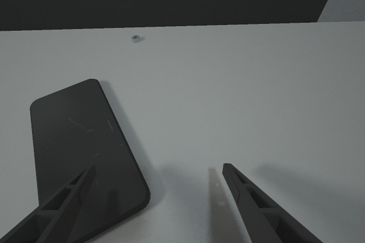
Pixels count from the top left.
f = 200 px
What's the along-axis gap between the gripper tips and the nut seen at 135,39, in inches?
6.9 inches

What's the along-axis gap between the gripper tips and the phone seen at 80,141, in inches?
1.7 inches

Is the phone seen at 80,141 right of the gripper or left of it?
left

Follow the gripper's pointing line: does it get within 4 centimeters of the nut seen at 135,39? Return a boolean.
false

